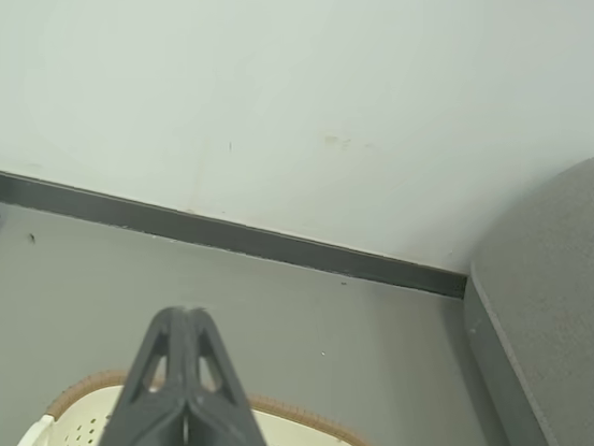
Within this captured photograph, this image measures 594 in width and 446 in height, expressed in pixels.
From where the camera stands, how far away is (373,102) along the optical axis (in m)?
0.685

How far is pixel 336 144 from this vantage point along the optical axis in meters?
0.714

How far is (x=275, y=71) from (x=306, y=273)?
12.36 inches

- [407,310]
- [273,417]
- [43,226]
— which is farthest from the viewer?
[407,310]

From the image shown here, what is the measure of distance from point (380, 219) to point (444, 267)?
148 mm

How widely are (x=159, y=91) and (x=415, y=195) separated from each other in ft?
1.209

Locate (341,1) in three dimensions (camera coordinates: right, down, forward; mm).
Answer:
(41, -227, 606)

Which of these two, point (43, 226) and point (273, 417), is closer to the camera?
point (273, 417)

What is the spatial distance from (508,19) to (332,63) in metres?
0.182

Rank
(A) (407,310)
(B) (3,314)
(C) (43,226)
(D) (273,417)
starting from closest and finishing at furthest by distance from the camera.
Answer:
(D) (273,417), (B) (3,314), (C) (43,226), (A) (407,310)

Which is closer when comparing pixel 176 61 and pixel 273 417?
pixel 273 417

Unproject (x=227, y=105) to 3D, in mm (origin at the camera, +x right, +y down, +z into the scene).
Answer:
(-86, -141, 662)

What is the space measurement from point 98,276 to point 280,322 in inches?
10.17

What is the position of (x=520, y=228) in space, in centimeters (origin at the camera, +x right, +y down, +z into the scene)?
(27.2, 1.1, 73.2)

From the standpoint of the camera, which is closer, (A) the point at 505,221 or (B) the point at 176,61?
(B) the point at 176,61

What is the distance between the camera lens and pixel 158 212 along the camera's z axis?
741 millimetres

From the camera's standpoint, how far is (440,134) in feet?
2.370

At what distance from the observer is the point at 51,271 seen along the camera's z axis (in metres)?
0.637

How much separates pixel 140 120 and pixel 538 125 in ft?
1.585

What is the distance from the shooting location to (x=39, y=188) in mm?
692

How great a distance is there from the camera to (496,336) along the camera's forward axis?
70.4 cm

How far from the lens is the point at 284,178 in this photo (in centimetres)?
73.6

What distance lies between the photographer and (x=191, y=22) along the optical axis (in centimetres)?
59.5
